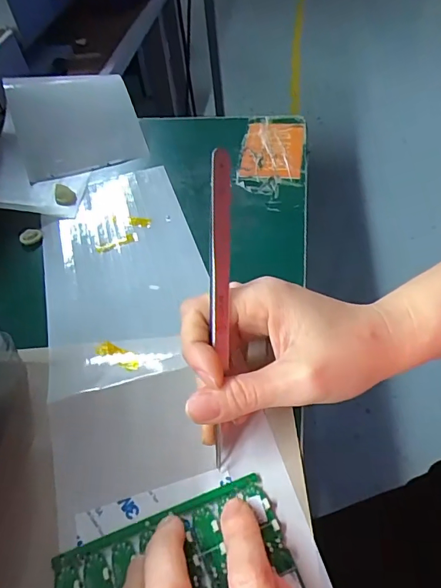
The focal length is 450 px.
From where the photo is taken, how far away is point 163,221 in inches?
14.09

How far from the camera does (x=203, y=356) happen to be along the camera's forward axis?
0.676 ft

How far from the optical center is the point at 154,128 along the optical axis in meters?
0.455

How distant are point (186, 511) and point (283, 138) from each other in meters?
0.335

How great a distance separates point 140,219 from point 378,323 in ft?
0.695

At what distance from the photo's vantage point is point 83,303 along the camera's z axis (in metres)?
0.305

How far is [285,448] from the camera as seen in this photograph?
231 mm

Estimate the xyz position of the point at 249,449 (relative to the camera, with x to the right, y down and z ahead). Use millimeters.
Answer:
(15, 81, 232)

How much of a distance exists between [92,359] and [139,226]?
128mm

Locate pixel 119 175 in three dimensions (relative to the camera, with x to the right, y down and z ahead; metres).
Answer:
(-0.093, -0.108, 0.408)

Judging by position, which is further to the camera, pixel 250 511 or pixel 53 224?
pixel 53 224

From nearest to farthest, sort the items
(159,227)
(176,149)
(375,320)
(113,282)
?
(375,320) → (113,282) → (159,227) → (176,149)

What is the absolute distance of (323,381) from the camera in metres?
0.202

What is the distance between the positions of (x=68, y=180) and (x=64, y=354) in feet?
0.657

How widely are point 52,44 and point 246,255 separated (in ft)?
1.534

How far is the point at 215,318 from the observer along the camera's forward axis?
0.213m

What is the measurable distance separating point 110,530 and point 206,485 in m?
0.049

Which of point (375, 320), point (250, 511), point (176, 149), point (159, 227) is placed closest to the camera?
point (250, 511)

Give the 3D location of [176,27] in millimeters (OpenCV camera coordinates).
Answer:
(-89, -543, 910)

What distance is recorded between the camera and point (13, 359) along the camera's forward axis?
0.911 ft

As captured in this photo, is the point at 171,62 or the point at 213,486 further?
the point at 171,62

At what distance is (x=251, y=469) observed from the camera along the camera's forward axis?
227 mm
